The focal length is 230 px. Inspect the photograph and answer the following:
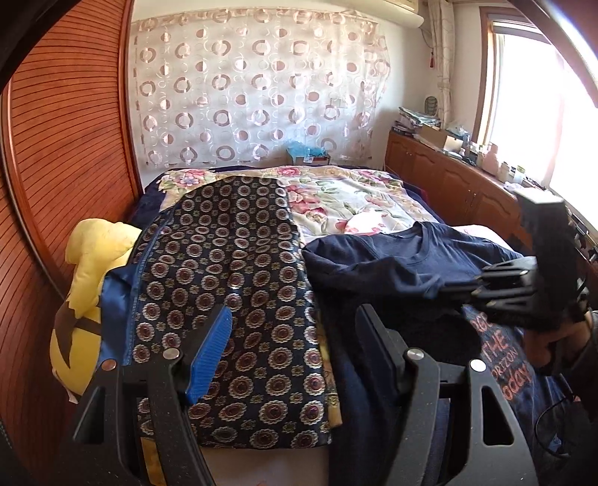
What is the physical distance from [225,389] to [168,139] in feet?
6.816

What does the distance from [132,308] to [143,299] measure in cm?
1.4

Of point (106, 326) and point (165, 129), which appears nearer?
point (106, 326)

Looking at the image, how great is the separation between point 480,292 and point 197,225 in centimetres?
34.6

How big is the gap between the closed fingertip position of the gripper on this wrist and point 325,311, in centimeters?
10.6

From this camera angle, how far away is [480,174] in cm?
113.1

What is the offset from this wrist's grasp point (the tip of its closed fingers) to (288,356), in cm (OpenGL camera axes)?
(-0.3, -3.5, -1.1)

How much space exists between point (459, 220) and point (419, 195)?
464mm

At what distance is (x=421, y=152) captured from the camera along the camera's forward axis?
162.2cm

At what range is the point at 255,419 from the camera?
103 millimetres

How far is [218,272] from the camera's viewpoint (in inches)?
7.96

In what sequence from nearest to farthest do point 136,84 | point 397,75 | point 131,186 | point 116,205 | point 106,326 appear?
point 106,326 < point 116,205 < point 131,186 < point 136,84 < point 397,75

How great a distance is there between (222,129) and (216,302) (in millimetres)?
1919

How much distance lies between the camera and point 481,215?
1173 millimetres

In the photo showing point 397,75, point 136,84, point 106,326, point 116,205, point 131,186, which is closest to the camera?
point 106,326

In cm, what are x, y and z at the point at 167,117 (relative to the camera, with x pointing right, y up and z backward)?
(-105.5, 111.0, -147.5)

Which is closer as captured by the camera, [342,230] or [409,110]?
[342,230]

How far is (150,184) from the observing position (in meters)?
1.010

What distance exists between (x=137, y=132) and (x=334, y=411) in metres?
2.225

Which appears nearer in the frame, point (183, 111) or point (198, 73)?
point (198, 73)

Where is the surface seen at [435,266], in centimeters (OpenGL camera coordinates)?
(22.7, -2.6, -31.9)

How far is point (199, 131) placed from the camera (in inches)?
64.47

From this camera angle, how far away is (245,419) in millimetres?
102

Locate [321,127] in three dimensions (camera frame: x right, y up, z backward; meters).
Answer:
(0.248, 1.107, -1.854)

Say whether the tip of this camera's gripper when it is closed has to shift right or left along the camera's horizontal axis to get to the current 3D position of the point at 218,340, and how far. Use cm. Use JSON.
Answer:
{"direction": "left", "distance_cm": 3.2}

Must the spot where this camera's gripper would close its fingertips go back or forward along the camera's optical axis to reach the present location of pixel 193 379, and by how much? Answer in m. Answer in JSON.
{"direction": "back", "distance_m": 0.068}

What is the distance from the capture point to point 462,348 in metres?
0.199
